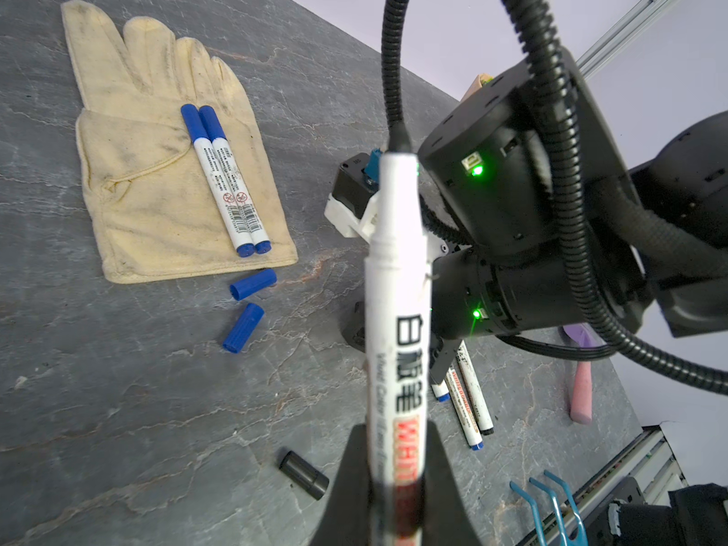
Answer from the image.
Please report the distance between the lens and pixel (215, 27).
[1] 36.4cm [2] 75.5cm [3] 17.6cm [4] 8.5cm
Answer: [1]
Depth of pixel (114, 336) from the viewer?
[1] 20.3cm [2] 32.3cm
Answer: [1]
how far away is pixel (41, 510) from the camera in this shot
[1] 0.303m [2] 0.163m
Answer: [2]
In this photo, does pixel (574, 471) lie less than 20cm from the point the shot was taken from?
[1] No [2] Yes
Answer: [1]
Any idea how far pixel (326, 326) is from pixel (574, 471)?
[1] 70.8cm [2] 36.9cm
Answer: [2]
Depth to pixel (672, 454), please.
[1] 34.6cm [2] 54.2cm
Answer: [2]
